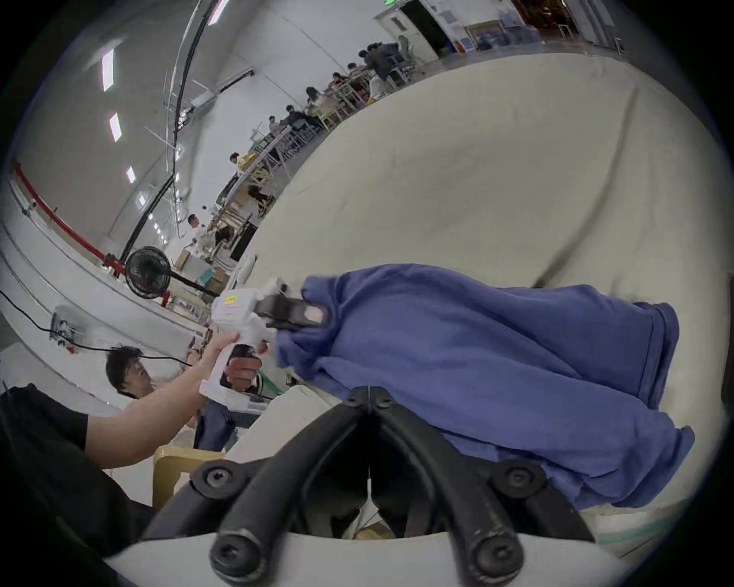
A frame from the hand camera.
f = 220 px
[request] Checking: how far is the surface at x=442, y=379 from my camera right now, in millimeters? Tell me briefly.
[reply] The camera sees the surface at x=442, y=379 at a depth of 189 mm.
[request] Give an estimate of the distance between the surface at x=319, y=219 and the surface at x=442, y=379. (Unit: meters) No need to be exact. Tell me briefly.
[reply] The Euclidean distance from the surface at x=319, y=219 to the surface at x=442, y=379 measures 0.50 m.
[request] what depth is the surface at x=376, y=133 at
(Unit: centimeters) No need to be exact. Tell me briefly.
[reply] From the viewpoint of this photo, the surface at x=376, y=133 is 64 cm away.
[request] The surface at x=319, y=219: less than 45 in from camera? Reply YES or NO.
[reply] YES.
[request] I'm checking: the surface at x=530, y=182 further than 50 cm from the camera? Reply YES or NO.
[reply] NO.
